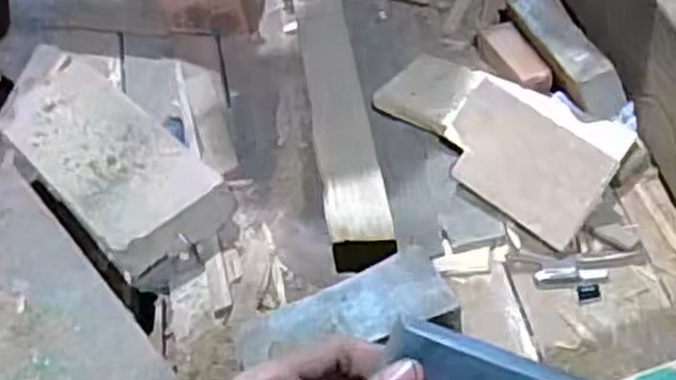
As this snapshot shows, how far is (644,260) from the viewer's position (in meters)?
0.64

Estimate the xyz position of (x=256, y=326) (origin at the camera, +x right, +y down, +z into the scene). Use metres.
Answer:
(-0.060, 0.101, 0.606)

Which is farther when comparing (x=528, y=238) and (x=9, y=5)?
(x=9, y=5)

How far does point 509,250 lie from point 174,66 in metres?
0.42

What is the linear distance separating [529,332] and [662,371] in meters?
0.22

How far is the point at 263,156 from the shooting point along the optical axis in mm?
781

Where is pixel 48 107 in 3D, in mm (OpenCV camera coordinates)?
(-276, -79, 795)

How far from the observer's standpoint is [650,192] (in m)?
0.68

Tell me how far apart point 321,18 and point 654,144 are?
35.7 cm

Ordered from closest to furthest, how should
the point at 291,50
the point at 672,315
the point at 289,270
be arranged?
1. the point at 672,315
2. the point at 289,270
3. the point at 291,50

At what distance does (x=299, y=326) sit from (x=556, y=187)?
0.24 metres

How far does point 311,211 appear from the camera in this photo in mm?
735

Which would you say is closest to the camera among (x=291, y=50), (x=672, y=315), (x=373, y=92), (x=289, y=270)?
(x=672, y=315)

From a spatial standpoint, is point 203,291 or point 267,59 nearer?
point 203,291

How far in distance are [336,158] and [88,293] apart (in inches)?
9.49

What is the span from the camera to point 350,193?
68.9 centimetres

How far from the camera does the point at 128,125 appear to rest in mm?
757

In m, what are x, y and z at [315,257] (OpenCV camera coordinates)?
(-0.019, 0.059, 0.704)

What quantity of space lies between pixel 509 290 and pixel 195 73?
16.48 inches

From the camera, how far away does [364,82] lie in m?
0.78

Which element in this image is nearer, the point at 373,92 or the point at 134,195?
the point at 134,195

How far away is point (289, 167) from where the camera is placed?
0.77 meters

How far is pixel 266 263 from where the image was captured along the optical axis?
2.251ft
